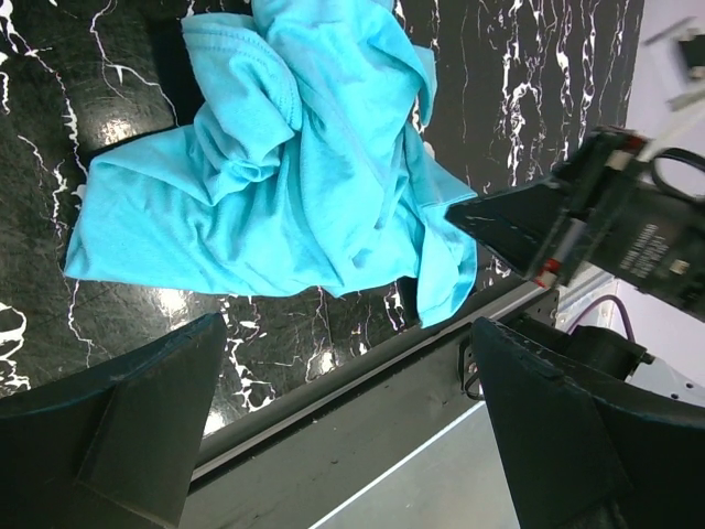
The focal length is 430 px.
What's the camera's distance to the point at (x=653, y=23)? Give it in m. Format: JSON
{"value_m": 0.561}
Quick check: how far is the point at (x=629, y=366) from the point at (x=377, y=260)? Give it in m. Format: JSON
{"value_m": 0.286}
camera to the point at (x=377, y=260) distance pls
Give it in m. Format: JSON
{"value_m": 0.358}
